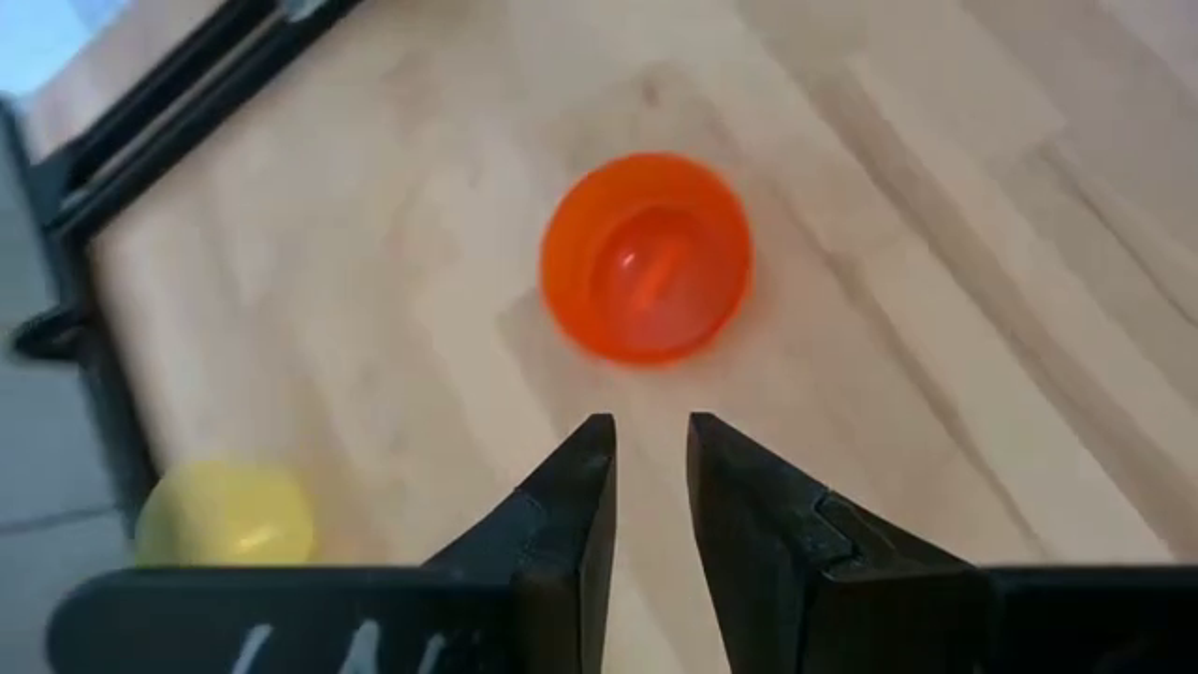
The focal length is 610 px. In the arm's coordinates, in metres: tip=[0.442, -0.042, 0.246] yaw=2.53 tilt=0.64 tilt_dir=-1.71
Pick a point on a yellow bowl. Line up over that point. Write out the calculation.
Yellow bowl: pixel (221, 515)
Going straight down, the gripper lands at: (766, 464)
Gap right in the picture ≈ -0.372 m
Gap up in the picture ≈ -0.035 m
Picture right, in the arm's axes = (cos(yaw), sin(yaw)) = (cos(2.53), sin(2.53)) = (-0.819, 0.574)
Picture up, in the arm's axes = (-sin(yaw), cos(yaw)) = (-0.574, -0.819)
Move = gap right × picture right + gap up × picture up = -0.372 × (-0.819, 0.574) + (-0.035) × (-0.574, -0.819) = (0.325, -0.185) m
New position = tip + move = (0.442, -0.042) + (0.325, -0.185) = (0.767, -0.227) m
Length of the move = √(0.325² + (-0.185)²) = 0.374 m
Lined up already (within 0.02 m)? 0.374 ≥ 0.02, so no
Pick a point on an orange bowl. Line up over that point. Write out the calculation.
Orange bowl: pixel (646, 257)
Going straight down, the gripper lands at: (766, 464)
Gap right in the picture ≈ -0.064 m
Gap up in the picture ≈ 0.125 m
Picture right, in the arm's axes = (cos(yaw), sin(yaw)) = (cos(2.53), sin(2.53)) = (-0.819, 0.574)
Picture up, in the arm's axes = (-sin(yaw), cos(yaw)) = (-0.574, -0.819)
Move = gap right × picture right + gap up × picture up = -0.064 × (-0.819, 0.574) + 0.125 × (-0.574, -0.819) = (-0.019, -0.139) m
New position = tip + move = (0.442, -0.042) + (-0.019, -0.139) = (0.423, -0.181) m
Length of the move = √((-0.019)² + (-0.139)²) = 0.140 m
Lined up already (within 0.02 m)? 0.140 ≥ 0.02, so no
